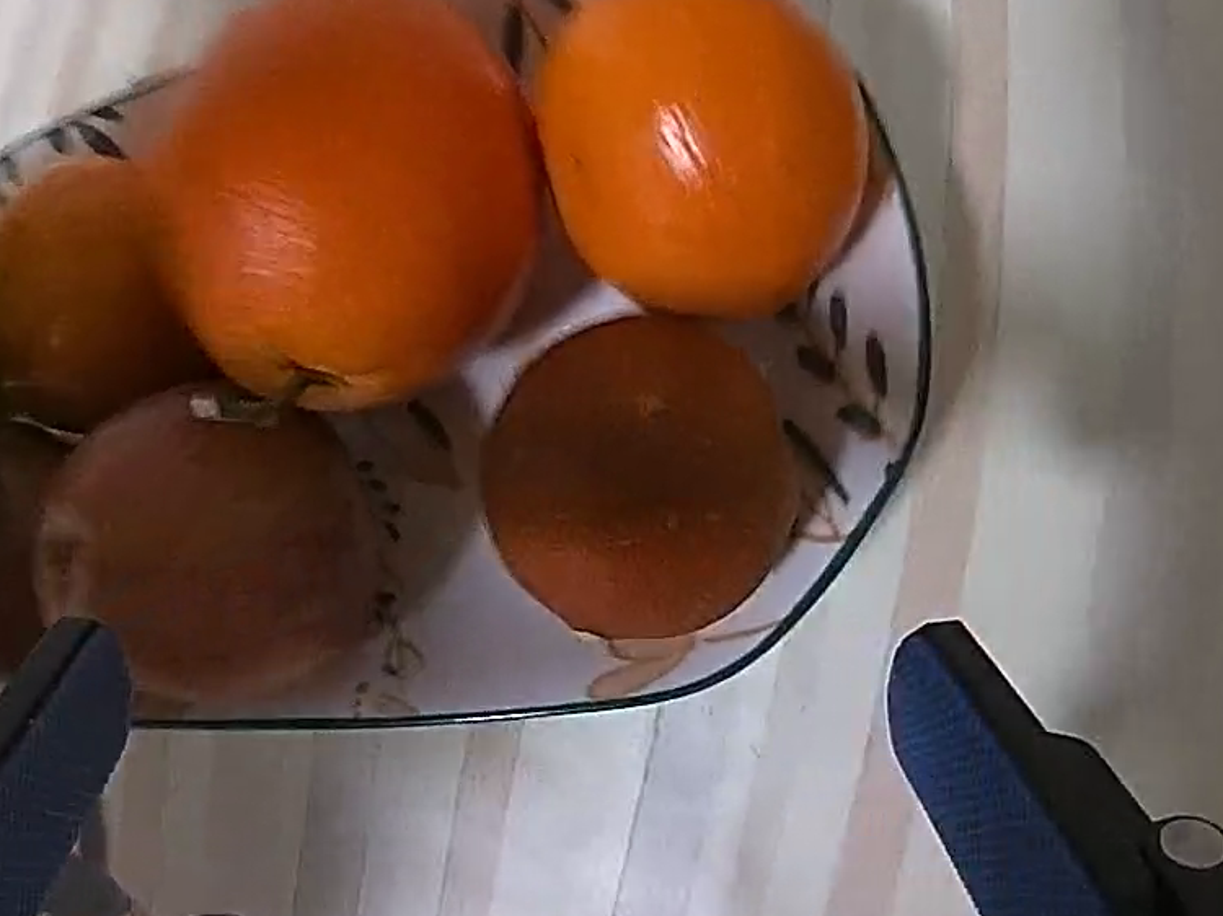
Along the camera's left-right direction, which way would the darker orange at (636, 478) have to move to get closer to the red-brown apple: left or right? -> left
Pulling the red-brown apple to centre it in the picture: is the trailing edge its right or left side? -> left
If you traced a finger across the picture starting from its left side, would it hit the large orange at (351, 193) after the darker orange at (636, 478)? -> no
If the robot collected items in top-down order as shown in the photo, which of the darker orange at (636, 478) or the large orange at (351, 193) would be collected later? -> the darker orange
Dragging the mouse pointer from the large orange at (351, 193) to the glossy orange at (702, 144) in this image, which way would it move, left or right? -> right
